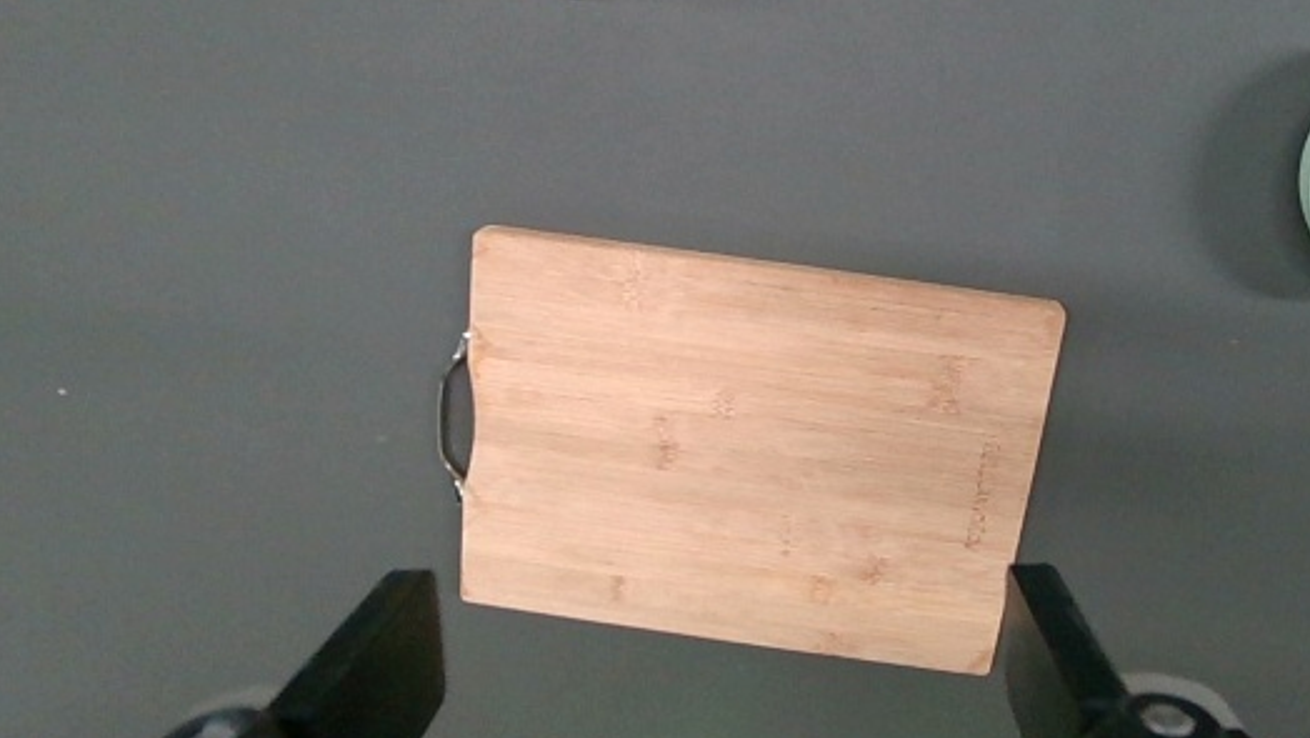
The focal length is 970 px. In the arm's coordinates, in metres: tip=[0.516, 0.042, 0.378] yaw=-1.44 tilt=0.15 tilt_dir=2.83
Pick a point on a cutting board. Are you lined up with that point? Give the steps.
Cutting board: at (756, 454)
Where the gripper would land: (813, 219)
Error right in the image: about -0.036 m
Error up in the image: about -0.135 m
Image right, in the arm's axes = (cos(yaw), sin(yaw)) = (cos(-1.44), sin(-1.44)) = (0.130, -0.991)
Image up, in the arm's axes = (-sin(yaw), cos(yaw)) = (0.991, 0.130)
Move = error right * image right + error up * image up = -0.036 * (0.130, -0.991) + (-0.135) * (0.991, 0.130) = (-0.138, 0.018) m
Goal = tip + move = (0.516, 0.042) + (-0.138, 0.018) = (0.378, 0.060) m
Length of the move = sqrt((-0.138)^2 + 0.018^2) = 0.139 m
Lined up (within 0.02 m)? 0.139 >= 0.02, so no
